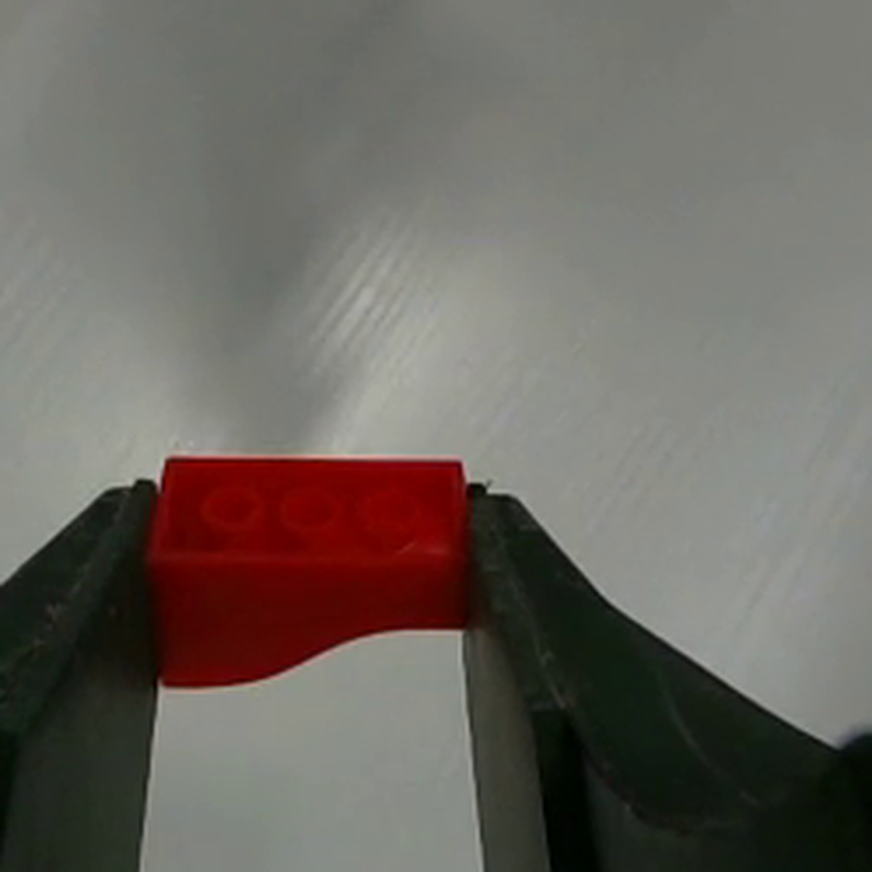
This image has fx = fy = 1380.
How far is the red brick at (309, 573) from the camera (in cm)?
13.8
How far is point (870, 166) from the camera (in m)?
0.411
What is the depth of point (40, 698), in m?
0.092
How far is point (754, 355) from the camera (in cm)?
38.7
